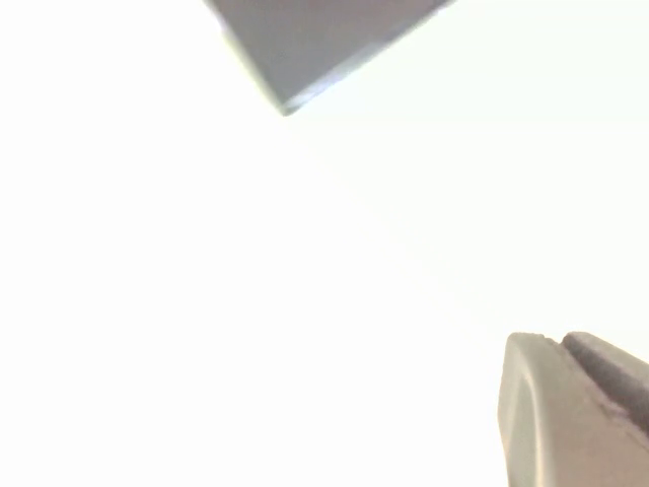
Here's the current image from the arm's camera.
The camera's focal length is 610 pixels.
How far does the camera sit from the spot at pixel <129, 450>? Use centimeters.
21.2 cm.
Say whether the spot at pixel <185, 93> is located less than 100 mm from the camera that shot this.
No.
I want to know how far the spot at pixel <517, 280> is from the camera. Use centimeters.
20.8 cm.
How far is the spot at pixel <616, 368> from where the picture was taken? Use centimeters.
9.6 cm.
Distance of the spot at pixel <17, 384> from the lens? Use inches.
8.2 in.
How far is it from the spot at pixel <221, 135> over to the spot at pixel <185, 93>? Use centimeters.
1.7 cm.
